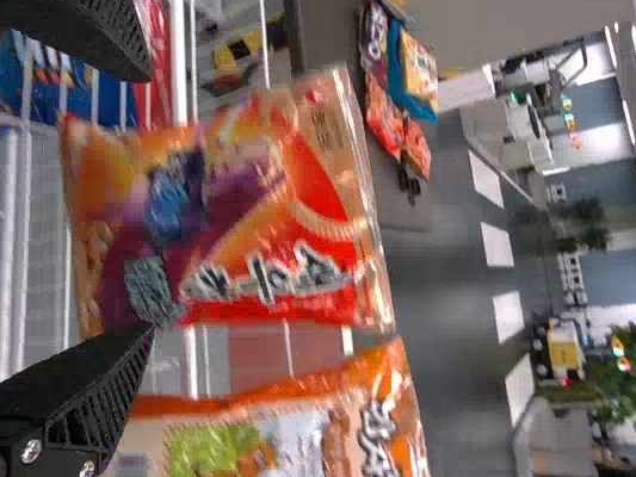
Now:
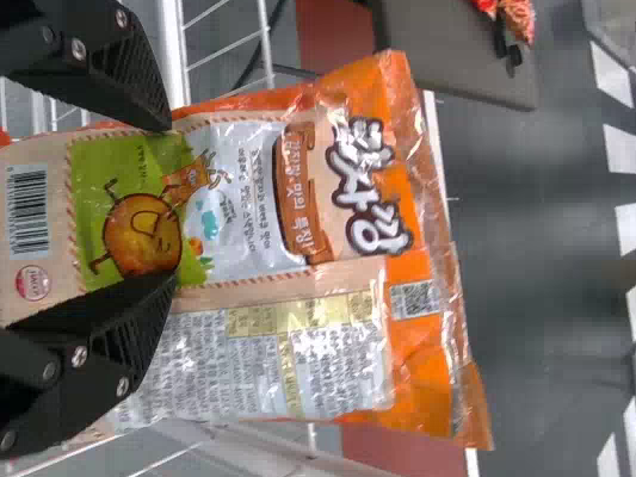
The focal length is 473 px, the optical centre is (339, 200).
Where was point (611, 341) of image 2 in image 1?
[495, 428]
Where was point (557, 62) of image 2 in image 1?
[442, 168]
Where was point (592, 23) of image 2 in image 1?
[469, 135]
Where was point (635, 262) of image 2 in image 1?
[511, 349]
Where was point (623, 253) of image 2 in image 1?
[501, 341]
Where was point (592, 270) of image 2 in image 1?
[476, 359]
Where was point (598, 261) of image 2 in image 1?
[481, 350]
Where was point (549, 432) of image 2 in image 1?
out of view
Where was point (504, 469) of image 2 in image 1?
out of view
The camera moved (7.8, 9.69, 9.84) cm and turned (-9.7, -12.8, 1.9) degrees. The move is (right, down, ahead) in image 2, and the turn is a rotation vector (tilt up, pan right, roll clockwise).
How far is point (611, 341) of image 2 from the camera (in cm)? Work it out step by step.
In image 1: (495, 428)
Lens distortion: small
Without the rotation = (495, 428) rotated by (9.7, 12.8, -1.9) degrees = (615, 347)
Shift in y = 347 - 341 = 6 px, too small to triangulate
Depth by eye ~ 417.2 cm
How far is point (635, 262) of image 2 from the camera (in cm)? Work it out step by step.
In image 1: (511, 349)
Lens distortion: small
Without the rotation = (511, 349) rotated by (9.7, 12.8, -1.9) degrees = (638, 268)
Shift in y = 268 - 262 = 6 px, too small to triangulate
Depth by eye ~ 519.0 cm
